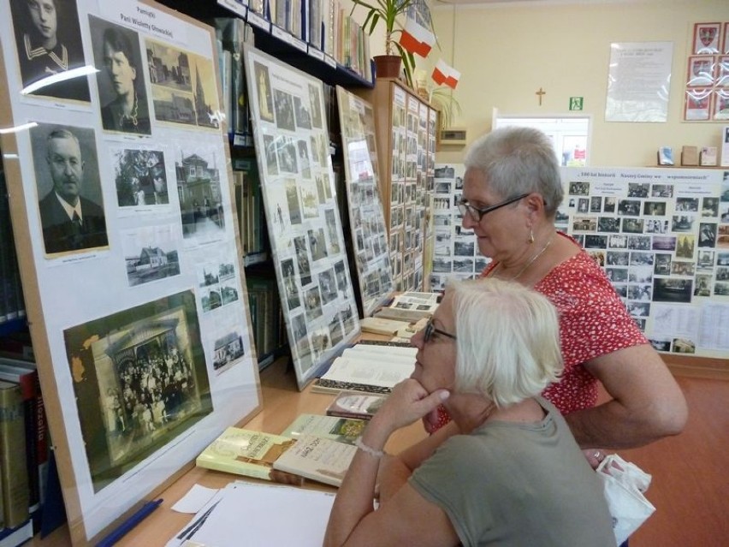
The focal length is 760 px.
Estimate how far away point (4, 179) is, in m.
0.968
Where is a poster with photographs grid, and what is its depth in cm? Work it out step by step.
Position in the image: (300, 213)
Edges: (277, 59), (326, 365)
Span in the image = sqrt((326 - 277)**2 + (365 - 59)**2) = 310 px
True span ~ 67.6 cm
Depth = focal length * true span / span in the image = 760 * 67.6 / 310 = 165.7 cm
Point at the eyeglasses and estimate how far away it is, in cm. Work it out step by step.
Position in the image: (483, 211)
Edges: (460, 212), (528, 194)
Span in the image = sqrt((528 - 460)**2 + (212 - 194)**2) = 70 px
True span ~ 12.7 cm
Depth = focal length * true span / span in the image = 760 * 12.7 / 70 = 137.9 cm
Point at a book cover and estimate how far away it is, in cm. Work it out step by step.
Position in the image: (247, 454)
Edges: (203, 450), (302, 479)
Span in the image = sqrt((302 - 203)**2 + (479 - 450)**2) = 103 px
True span ~ 16.8 cm
Depth = focal length * true span / span in the image = 760 * 16.8 / 103 = 124.0 cm
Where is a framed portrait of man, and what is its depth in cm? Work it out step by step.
Position in the image: (68, 188)
Edges: (58, 125), (77, 250)
Span in the image = sqrt((77 - 58)**2 + (250 - 125)**2) = 126 px
True span ~ 16.7 cm
Depth = focal length * true span / span in the image = 760 * 16.7 / 126 = 100.7 cm
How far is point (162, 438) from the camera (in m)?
1.147
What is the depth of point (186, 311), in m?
1.205
